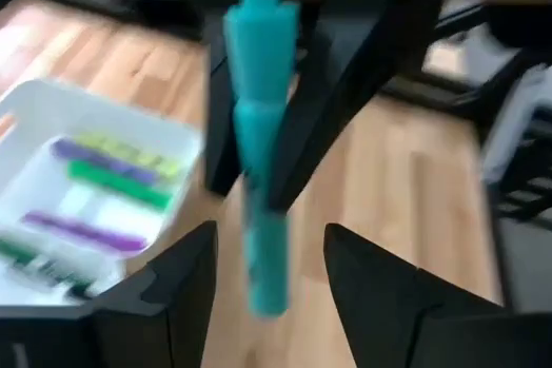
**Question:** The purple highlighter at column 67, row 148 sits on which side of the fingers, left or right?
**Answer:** left

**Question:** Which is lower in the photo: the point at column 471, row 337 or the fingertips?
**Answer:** the point at column 471, row 337

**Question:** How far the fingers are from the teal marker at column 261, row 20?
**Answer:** 6.4 centimeters

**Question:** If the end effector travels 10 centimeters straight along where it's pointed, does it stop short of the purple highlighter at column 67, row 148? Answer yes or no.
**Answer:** yes

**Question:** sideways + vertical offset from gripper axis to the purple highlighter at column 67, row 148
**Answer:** left: 20.6 centimeters; down: 3.8 centimeters

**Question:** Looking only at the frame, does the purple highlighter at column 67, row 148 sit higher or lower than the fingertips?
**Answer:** higher

